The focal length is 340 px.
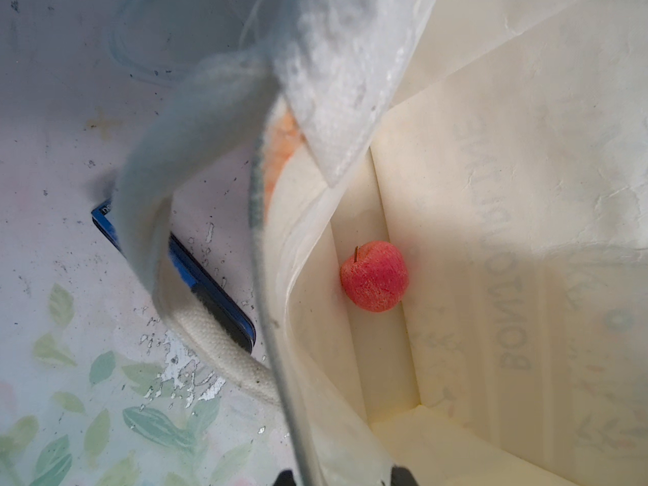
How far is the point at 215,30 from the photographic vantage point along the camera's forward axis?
308 millimetres

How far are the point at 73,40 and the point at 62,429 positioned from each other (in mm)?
276

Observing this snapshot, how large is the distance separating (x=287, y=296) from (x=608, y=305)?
244 millimetres

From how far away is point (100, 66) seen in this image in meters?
0.282

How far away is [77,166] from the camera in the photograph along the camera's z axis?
0.907 feet

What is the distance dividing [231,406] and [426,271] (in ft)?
0.688

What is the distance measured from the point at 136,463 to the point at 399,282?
0.266 m

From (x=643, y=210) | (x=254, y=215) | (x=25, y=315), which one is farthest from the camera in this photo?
(x=25, y=315)

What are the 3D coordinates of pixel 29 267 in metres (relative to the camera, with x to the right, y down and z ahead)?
(-0.216, 0.018, 0.266)

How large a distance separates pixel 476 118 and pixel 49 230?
32.3cm

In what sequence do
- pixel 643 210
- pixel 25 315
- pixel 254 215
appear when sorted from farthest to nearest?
pixel 25 315 > pixel 643 210 > pixel 254 215

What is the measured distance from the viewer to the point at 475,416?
272 millimetres

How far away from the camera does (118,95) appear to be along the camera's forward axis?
286mm

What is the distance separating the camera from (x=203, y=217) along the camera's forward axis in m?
0.301

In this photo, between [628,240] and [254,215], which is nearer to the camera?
[254,215]

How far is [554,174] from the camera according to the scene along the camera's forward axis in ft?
0.731

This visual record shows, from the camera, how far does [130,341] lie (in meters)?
0.284

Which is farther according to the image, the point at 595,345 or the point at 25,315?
the point at 25,315

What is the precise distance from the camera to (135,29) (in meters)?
0.290

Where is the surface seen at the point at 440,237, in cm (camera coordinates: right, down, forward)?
(9.9, -0.3, 28.2)

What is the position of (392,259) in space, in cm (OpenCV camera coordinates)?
(6.0, 1.5, 29.4)

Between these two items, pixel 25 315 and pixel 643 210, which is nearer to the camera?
pixel 643 210
